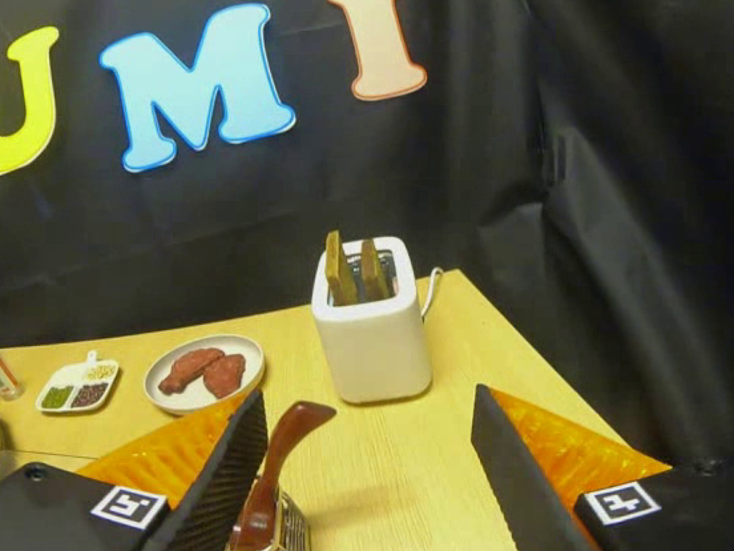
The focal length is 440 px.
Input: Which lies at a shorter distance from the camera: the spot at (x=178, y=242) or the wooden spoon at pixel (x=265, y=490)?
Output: wooden spoon at pixel (x=265, y=490)
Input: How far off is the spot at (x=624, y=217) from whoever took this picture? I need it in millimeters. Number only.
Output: 736
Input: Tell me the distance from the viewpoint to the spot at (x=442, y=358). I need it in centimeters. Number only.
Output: 58.5
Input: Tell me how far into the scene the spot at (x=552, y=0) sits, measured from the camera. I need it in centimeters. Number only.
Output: 65.5
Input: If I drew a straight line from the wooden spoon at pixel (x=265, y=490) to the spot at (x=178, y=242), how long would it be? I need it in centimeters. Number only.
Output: 67.9
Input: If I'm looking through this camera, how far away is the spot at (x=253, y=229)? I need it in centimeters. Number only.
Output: 85.0
